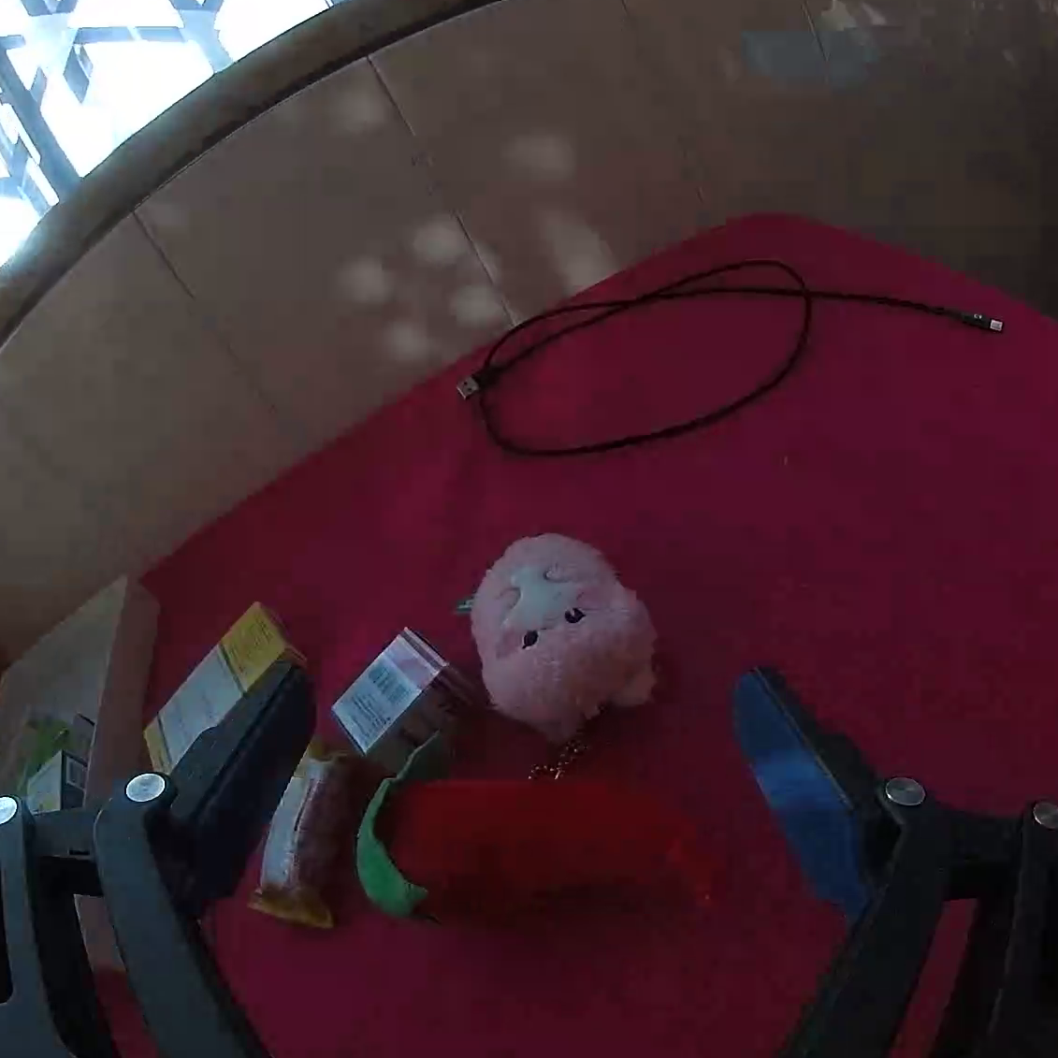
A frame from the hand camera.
Q1. In OpenGL-style texture coordinates with v = 0 at the bottom of the image, which has the smaller v, the red chilli plush or the pink plush pig?
A1. the red chilli plush

Q2. If the wrist turned the camera away from the snack bar, would it be turning left or right?
A2. right

Q3. To close the gap between the snack bar and the pink plush pig by moving only the snack bar, which way should the arm slide it in the image, right or left?
A3. right

Q4. Suppose the picture is drawn on a screen starting at its bottom row. Which shows up first, the pink plush pig or the snack bar?
A4. the snack bar

